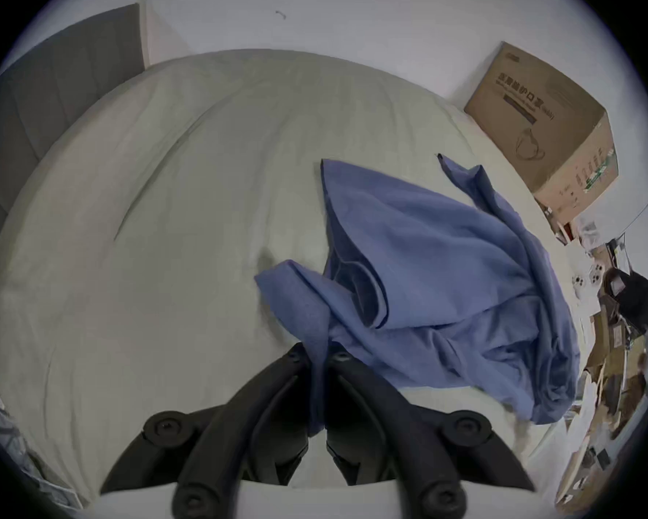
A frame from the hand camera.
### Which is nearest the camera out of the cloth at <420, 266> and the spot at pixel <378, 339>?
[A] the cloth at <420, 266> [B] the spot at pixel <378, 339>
B

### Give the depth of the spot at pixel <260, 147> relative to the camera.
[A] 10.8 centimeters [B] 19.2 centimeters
B

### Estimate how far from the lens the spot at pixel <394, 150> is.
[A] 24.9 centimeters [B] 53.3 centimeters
A

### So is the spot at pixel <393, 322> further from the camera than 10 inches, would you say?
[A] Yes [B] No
B

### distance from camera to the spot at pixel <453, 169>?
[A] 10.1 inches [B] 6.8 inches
A

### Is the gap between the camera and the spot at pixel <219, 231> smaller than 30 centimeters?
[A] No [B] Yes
B

